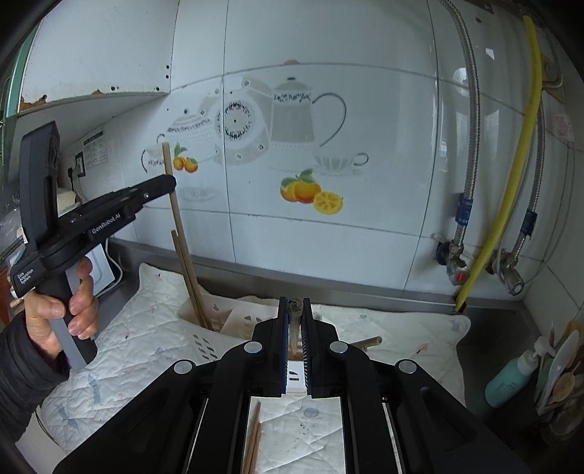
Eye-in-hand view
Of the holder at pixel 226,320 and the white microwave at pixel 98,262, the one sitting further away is the white microwave.
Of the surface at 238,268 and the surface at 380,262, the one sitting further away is the surface at 238,268.
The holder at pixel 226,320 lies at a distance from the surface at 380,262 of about 26 cm.
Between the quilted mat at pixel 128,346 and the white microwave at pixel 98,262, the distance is 29 cm.
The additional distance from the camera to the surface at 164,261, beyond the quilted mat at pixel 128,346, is 14 cm.
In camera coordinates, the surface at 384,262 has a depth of 36 cm.
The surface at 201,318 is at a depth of 31 cm.
